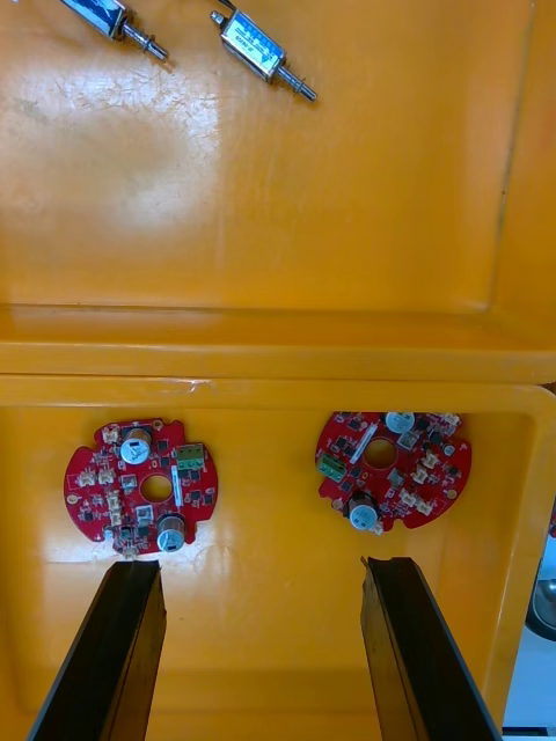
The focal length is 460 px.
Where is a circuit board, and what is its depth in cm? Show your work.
Position in the image: (107, 490)
Edges: (65, 496), (217, 479)
Apparent size = √((217 - 65)² + (496 - 479)²) = 153 px
True size ≈ 9.1 cm
Depth = focal length × true size / apparent size = 460 × 9.1 / 153 = 27.4 cm
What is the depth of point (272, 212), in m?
0.243
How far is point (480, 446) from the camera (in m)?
0.261
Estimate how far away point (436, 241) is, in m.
0.248
